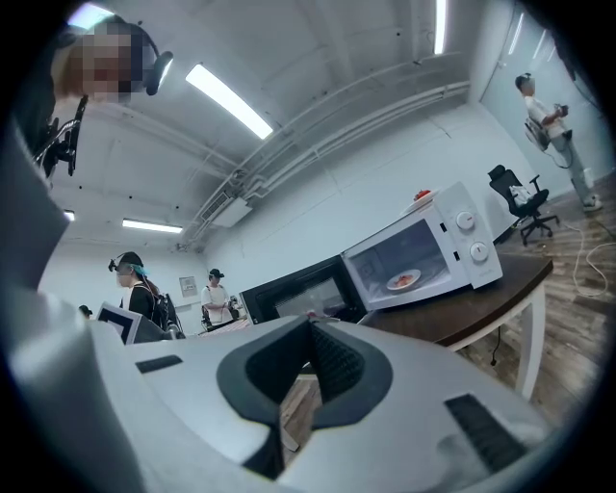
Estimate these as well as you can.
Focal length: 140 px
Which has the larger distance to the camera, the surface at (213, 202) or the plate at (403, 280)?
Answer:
the surface at (213, 202)
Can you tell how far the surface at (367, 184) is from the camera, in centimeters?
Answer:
219.5 centimeters
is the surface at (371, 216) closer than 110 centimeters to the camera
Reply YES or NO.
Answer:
NO
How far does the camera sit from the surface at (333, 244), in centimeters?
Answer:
238.4 centimeters
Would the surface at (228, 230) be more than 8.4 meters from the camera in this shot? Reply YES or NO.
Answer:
NO
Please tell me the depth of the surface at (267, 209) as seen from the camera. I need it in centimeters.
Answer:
292.1 centimeters
